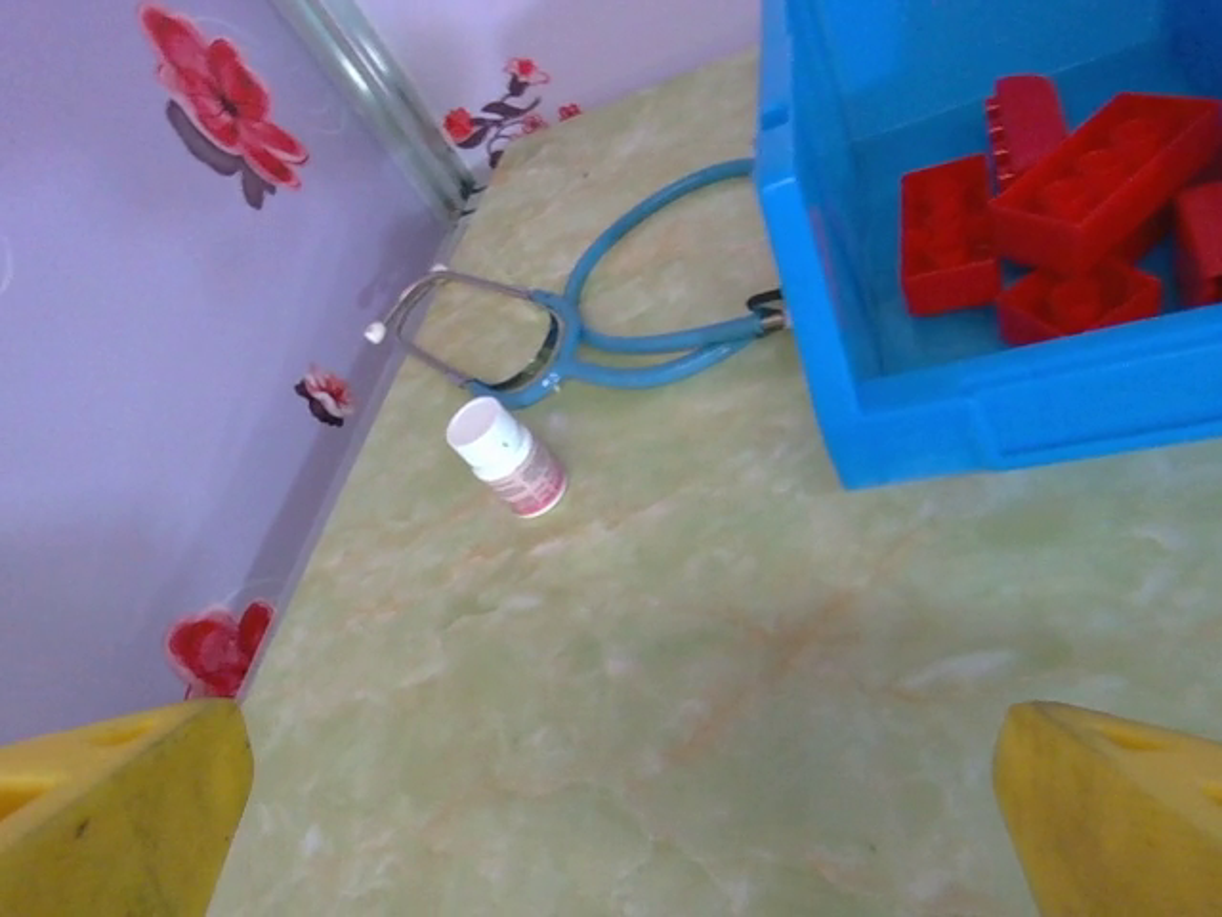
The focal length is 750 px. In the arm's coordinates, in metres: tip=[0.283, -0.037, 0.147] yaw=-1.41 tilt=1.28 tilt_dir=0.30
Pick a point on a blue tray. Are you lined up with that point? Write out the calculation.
Blue tray: pixel (875, 86)
Where the gripper would land, going straight down: (850, 913)
Gap right in the image ≈ 0.084 m
Gap up in the image ≈ 0.320 m
Image right, in the arm's axes = (cos(yaw), sin(yaw)) = (cos(-1.41), sin(-1.41)) = (0.160, -0.987)
Image up, in the arm's axes = (-sin(yaw), cos(yaw)) = (0.987, 0.160)
Move = gap right × image right + gap up × image up = 0.084 × (0.160, -0.987) + 0.320 × (0.987, 0.160) = (0.329, -0.032) m
Goal = tip + move = (0.283, -0.037) + (0.329, -0.032) = (0.612, -0.069) m
Length of the move = √(0.329² + (-0.032)²) = 0.331 m
Lined up (within 0.02 m)? 0.331 ≥ 0.02, so no
